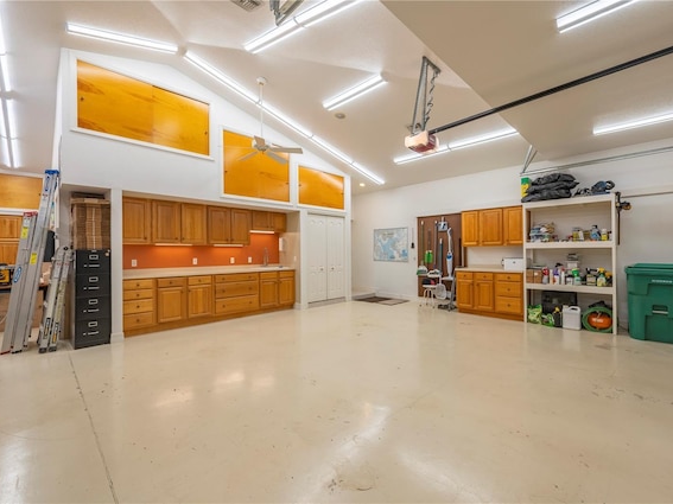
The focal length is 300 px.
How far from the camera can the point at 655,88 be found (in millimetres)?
3242

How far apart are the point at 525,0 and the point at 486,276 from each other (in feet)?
15.8

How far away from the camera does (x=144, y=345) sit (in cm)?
425

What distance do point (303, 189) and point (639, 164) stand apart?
610 centimetres

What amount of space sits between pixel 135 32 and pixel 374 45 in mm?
3235

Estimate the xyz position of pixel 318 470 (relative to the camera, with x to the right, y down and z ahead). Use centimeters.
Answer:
(-10, 129, 177)

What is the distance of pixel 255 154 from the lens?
582 cm

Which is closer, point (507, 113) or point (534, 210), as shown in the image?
point (507, 113)

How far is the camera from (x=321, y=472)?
175cm

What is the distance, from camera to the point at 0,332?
4969 mm

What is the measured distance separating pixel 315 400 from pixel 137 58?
5646 mm

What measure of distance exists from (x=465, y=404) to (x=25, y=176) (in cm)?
1195

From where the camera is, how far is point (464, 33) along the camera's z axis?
2.32 meters

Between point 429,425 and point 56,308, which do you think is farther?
point 56,308

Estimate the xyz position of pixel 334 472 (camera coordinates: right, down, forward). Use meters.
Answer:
(-0.01, 1.29, 1.74)

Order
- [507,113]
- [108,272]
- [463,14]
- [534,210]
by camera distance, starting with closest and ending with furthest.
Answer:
[463,14] → [507,113] → [108,272] → [534,210]

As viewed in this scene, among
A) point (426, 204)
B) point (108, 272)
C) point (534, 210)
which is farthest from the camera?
point (426, 204)

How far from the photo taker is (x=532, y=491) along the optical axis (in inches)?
62.3

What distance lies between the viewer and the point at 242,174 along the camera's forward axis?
5950mm

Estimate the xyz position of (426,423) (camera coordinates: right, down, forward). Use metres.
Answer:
(0.67, 1.28, 2.22)

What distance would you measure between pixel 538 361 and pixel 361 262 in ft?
20.8

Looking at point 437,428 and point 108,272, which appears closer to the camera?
point 437,428

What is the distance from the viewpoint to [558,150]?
5041mm
